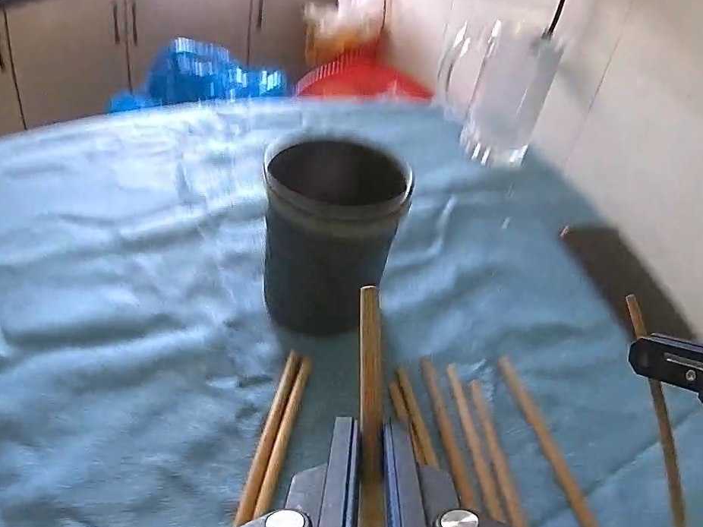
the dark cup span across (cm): 7
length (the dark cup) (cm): 12
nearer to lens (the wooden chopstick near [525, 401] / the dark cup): dark cup
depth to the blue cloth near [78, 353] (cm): 25
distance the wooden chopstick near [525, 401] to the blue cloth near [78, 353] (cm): 29
